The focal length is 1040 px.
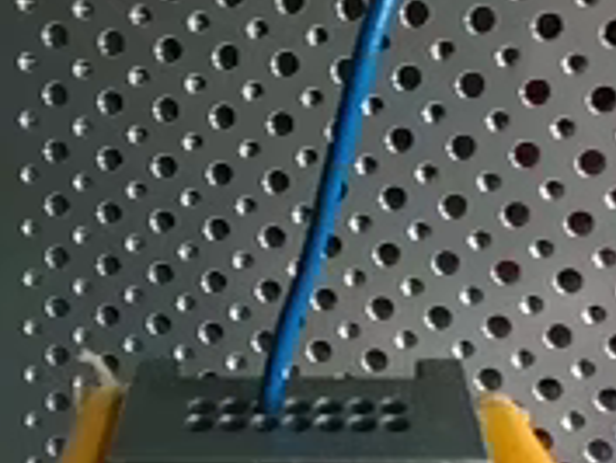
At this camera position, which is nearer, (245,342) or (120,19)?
(120,19)

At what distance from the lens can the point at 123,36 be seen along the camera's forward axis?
0.352m

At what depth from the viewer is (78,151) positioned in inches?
14.45

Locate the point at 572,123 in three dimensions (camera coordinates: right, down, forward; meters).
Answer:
(0.083, -0.034, 0.334)

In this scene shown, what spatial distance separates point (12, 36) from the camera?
1.179 feet

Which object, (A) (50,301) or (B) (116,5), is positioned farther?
(A) (50,301)

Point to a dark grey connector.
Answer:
[297,433]

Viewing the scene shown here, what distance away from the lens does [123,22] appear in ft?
1.148

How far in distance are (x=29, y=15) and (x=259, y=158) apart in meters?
0.091

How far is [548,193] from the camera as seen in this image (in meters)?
0.342

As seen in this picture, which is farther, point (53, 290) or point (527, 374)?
point (53, 290)

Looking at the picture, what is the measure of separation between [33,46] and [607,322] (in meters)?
0.214

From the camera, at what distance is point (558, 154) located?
0.335 meters

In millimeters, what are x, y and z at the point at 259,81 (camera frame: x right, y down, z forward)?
(-16, -49, 347)

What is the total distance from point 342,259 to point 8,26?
0.139 meters

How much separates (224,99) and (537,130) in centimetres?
10.2

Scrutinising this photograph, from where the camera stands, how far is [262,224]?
0.362 metres

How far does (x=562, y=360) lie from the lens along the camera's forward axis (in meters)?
0.356
